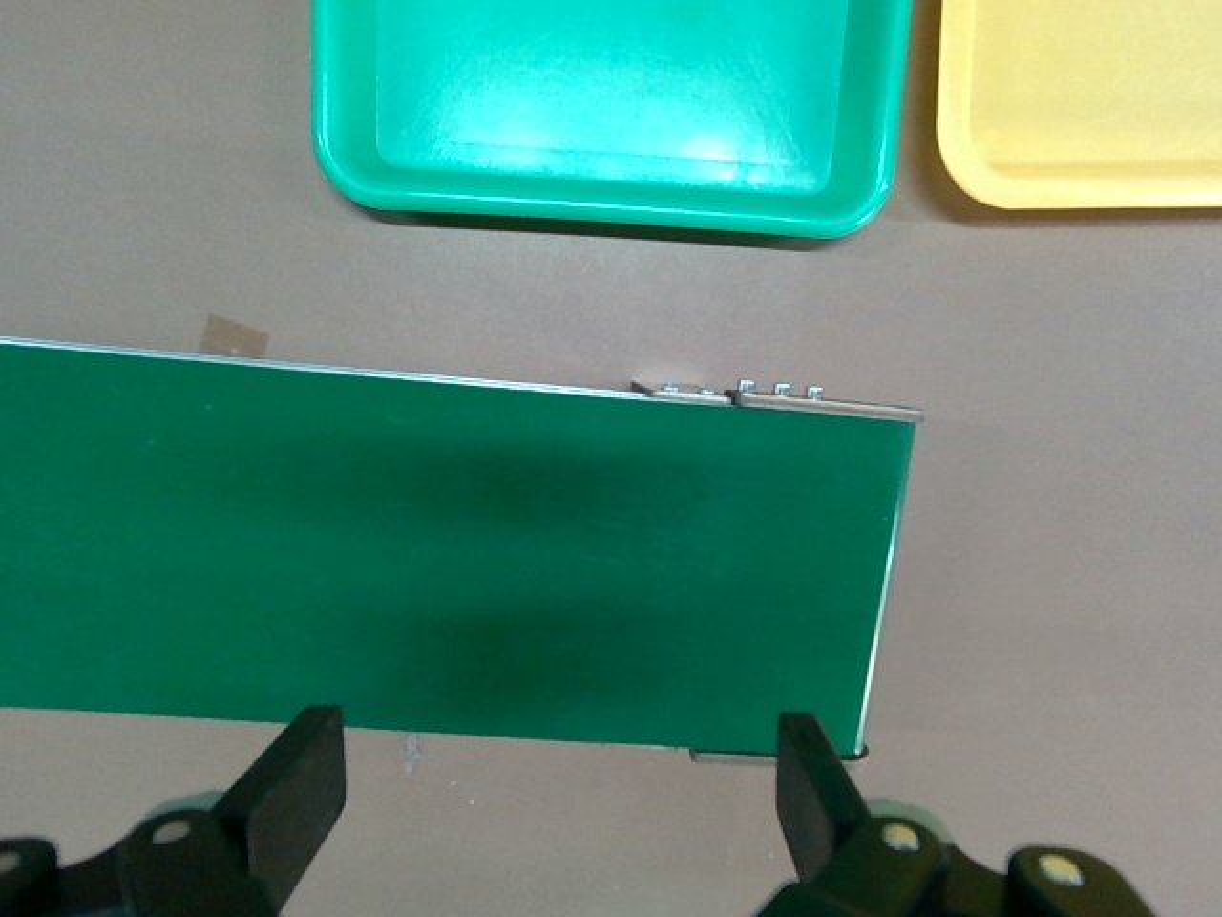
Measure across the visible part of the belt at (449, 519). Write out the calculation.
Physical size ≈ 14.9 cm
Edges: (433, 732), (460, 378)
Apparent size = √((460 − 433)² + (732 − 378)²) = 355 px
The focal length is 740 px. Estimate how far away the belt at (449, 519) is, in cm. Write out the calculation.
Distance = focal length × physical size / apparent size = 740 × 14.9 / 355 = 31.1 cm
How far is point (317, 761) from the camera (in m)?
0.14
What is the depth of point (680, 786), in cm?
39.9
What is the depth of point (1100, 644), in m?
0.40
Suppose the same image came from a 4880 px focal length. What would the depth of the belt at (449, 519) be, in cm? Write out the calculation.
Distance = focal length × physical size / apparent size = 4880 × 14.9 / 355 = 204.8 cm
